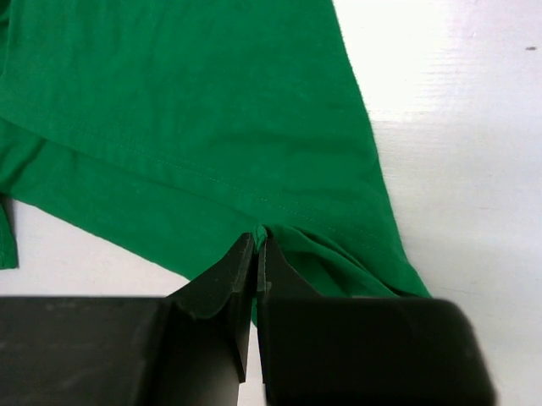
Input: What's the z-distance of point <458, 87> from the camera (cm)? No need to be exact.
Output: 18
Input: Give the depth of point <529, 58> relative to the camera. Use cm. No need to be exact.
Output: 17
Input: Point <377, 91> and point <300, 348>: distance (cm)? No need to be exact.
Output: 19
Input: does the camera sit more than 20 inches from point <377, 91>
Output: no
